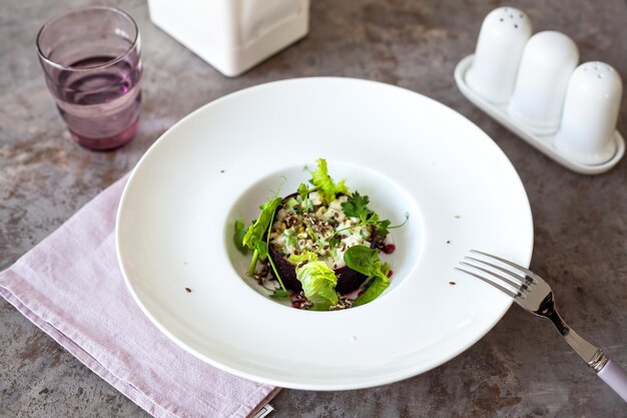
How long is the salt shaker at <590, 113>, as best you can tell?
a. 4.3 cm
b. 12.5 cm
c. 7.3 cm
c
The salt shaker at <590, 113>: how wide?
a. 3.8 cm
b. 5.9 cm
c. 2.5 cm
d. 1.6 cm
a
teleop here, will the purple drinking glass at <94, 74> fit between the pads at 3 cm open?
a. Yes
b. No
b
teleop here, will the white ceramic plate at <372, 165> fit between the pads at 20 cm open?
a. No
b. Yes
a
